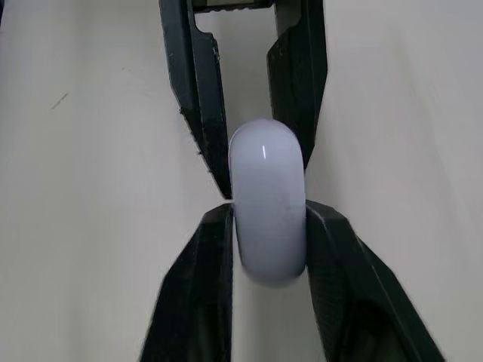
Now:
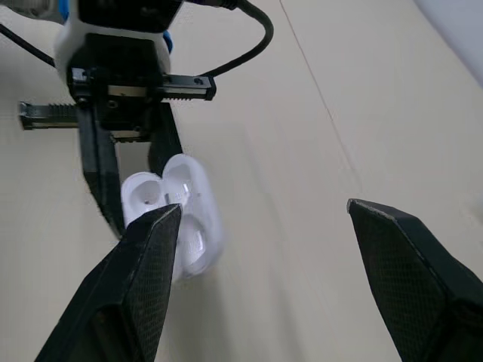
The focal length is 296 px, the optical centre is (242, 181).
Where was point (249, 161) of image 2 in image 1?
[376, 42]
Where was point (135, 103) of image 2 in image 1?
out of view
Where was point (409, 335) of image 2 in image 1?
on the gripper
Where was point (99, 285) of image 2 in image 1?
on the gripper
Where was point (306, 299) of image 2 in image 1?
[445, 235]
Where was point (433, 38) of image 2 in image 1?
out of view
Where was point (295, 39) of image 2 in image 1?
out of view
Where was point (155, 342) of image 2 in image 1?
on the gripper
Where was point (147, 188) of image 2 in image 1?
moved
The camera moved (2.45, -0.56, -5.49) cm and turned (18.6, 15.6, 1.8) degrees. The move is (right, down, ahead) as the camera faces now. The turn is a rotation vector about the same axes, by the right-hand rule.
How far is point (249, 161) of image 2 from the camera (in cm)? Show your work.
Match in image 1: (376, 42)
Lens distortion: small
With the camera's turn undone = (376, 42) rotated by (-18.6, -15.6, -1.8) degrees = (278, 151)
Shift in x = 278 - 249 = 29 px
Pixels from centre = 278 - 242 = 36 px
Depth = (focal length * move right - pixels from centre * move ahead) / shift = (296 * 2.45 - 36 * (-5.49)) / 29 = (725.2 - (-197.64)) / 29 = 922.84 / 29 = 31.8 cm
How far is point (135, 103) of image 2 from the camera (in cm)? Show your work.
Match in image 1: out of view, so can't triangulate
Estimated depth ≈ 15.3 cm
